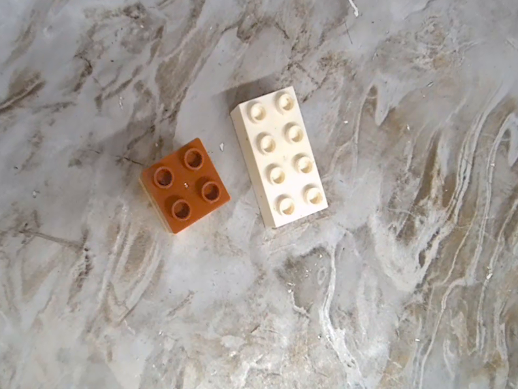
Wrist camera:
- Can you estimate how wide the orange-brown square actually is?
- Maybe 0.033 meters.
- From where this photo was taken, how far away is the orange-brown square?
- Depth: 0.207 meters.
